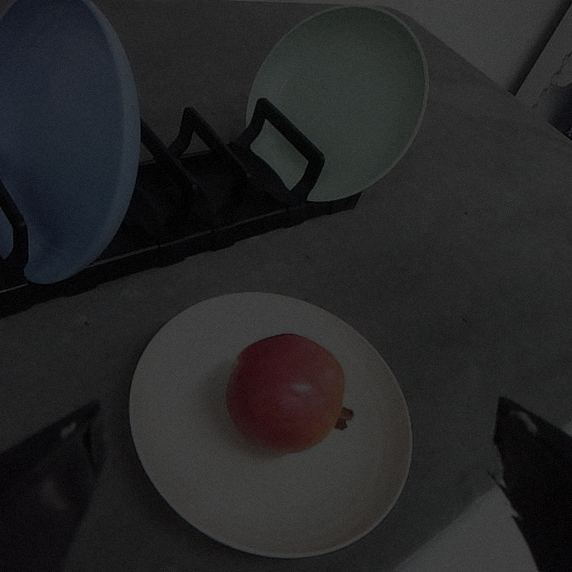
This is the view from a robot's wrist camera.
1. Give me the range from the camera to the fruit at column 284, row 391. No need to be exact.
0.34 m
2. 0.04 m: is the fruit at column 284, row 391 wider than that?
yes
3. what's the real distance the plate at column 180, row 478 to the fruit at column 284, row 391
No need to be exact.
0.09 m
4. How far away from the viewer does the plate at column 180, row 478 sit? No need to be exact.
0.35 m
